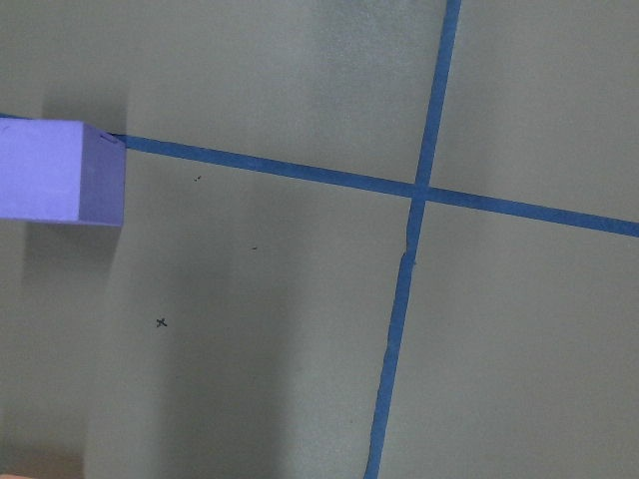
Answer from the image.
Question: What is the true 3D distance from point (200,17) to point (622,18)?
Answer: 304 millimeters.

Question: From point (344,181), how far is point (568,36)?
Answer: 192 millimeters.

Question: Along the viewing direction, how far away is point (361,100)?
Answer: 330 millimeters.

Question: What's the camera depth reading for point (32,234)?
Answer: 330 millimeters.

